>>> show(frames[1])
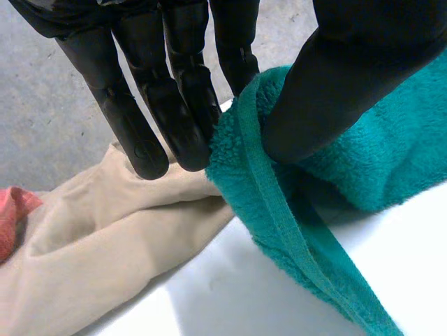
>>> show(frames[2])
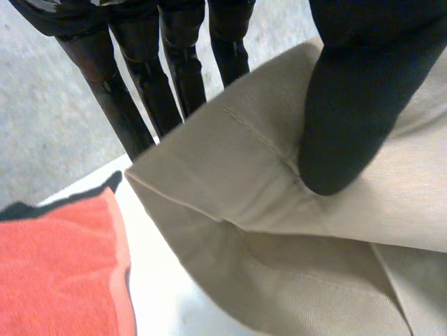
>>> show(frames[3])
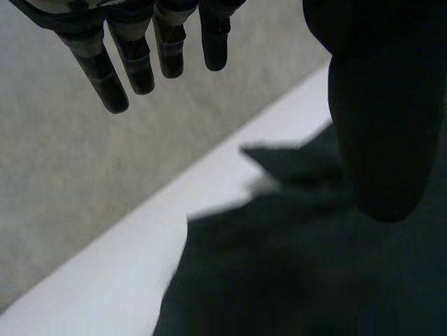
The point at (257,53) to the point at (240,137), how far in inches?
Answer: 8.8 inches.
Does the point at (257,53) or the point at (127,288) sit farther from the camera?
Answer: The point at (257,53).
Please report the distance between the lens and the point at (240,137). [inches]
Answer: 25.0 inches.
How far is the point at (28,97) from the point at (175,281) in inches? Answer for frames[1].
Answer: 21.4 inches.
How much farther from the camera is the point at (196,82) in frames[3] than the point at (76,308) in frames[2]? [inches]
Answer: 14.5 inches.
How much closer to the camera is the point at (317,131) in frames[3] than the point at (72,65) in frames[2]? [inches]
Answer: 5.2 inches.
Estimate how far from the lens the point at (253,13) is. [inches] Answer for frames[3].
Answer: 26.0 inches.
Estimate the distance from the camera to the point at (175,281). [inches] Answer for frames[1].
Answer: 8.1 inches.
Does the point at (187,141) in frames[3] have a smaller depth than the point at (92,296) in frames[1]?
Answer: No.
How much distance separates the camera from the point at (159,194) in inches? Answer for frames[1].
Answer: 9.5 inches.
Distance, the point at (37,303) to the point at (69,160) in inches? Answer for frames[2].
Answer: 16.3 inches.
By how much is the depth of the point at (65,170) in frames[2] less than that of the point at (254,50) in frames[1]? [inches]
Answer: 4.4 inches.
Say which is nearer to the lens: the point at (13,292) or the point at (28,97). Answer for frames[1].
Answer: The point at (13,292).
